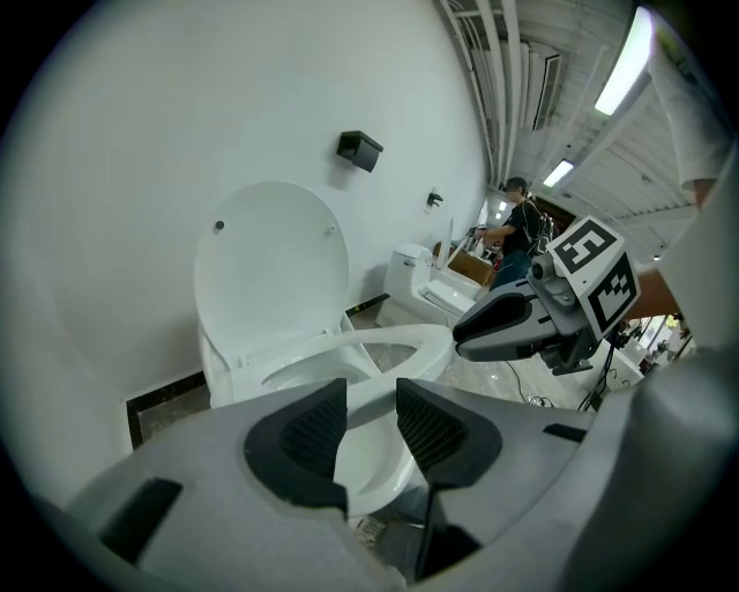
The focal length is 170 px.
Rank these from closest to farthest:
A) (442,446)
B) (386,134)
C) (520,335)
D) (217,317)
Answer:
(442,446)
(520,335)
(217,317)
(386,134)

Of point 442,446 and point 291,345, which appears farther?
point 291,345

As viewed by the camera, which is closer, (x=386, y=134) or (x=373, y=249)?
(x=386, y=134)

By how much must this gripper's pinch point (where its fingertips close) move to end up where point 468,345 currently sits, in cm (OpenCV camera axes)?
(9.8, 0.0, 5.5)

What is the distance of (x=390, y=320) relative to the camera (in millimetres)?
1338

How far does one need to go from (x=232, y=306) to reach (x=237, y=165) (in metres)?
0.44

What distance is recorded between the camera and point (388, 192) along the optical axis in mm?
1002

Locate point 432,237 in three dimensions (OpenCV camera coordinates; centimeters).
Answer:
(80.5, -70.5, 203.2)

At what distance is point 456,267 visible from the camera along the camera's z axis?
2154 mm

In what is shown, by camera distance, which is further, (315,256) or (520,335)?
(315,256)

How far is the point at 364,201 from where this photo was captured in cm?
89.1

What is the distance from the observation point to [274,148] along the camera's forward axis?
17.31 inches

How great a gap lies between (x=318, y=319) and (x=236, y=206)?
34.3 centimetres

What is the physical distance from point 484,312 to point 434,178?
1.65m

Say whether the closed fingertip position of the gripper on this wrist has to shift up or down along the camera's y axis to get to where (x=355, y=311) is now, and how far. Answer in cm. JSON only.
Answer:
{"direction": "down", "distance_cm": 8.6}

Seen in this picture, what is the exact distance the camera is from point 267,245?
1.101 feet

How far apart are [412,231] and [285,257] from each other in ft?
4.58

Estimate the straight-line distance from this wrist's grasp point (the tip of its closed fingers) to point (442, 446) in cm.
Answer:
5.8

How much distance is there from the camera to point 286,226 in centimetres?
35.1

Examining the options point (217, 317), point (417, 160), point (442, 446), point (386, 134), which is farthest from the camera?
point (417, 160)

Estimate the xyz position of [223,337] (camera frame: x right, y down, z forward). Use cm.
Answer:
(-30.9, 9.1, 30.7)

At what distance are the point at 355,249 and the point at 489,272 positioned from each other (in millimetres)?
1882

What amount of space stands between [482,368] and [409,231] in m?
1.30

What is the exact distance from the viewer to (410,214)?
4.413 ft

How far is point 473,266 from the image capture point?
2.05 m

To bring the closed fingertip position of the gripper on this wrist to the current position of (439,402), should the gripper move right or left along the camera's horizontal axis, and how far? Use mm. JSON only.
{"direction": "right", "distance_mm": 26}

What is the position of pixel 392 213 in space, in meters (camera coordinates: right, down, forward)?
(0.171, -0.564, 1.142)
